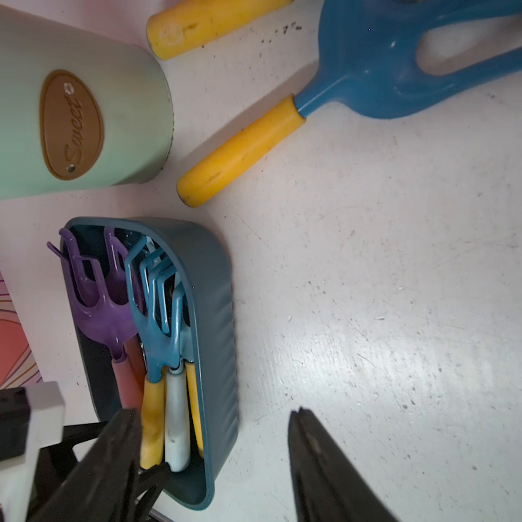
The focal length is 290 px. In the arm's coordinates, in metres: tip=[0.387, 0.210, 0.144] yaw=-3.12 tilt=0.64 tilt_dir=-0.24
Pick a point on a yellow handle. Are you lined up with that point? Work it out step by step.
Yellow handle: at (255, 140)
Where the gripper would land, going straight down: (338, 290)
Error right in the image ~ -0.053 m
Error up in the image ~ 0.088 m
Image right, in the arm's axes = (cos(yaw), sin(yaw)) = (cos(-3.12), sin(-3.12)) = (-1.000, -0.022)
Image up, in the arm's axes = (-sin(yaw), cos(yaw)) = (0.022, -1.000)
Move = error right * image right + error up * image up = -0.053 * (-1.000, -0.022) + 0.088 * (0.022, -1.000) = (0.055, -0.087) m
Goal = tip + move = (0.387, 0.210) + (0.055, -0.087) = (0.442, 0.123) m
Length of the move = sqrt(0.055**2 + (-0.087)**2) = 0.103 m
Lined up (within 0.02 m)? 0.103 >= 0.02, so no
